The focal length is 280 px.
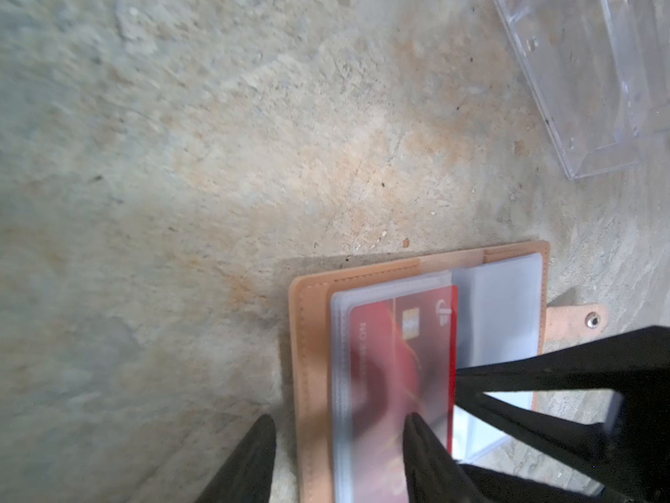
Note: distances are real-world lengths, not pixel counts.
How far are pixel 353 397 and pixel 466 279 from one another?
0.246 ft

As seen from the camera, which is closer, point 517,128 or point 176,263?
point 176,263

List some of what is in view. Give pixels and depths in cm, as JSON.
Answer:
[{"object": "stone-patterned table", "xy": [168, 174], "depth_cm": 7.7}, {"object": "card holder", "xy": [310, 348], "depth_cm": 9.9}]

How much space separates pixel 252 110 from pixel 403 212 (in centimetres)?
6.5

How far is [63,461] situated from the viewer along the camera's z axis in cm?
7.0

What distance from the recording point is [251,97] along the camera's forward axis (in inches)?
3.37

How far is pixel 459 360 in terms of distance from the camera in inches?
5.33

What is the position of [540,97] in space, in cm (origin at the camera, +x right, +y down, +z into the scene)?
(11.1, -7.7, 15.4)

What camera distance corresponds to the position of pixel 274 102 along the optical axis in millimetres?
89

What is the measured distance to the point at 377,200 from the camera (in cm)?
10.9

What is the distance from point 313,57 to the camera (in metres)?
0.094

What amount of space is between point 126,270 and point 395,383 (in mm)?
98

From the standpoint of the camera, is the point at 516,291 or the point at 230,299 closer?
the point at 230,299

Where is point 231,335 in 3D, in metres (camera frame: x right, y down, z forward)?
(-0.032, 0.025, 0.087)

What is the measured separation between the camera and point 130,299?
0.075 metres

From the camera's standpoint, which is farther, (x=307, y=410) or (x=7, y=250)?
(x=307, y=410)

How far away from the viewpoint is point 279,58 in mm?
89

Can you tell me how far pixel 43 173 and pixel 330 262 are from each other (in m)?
0.077
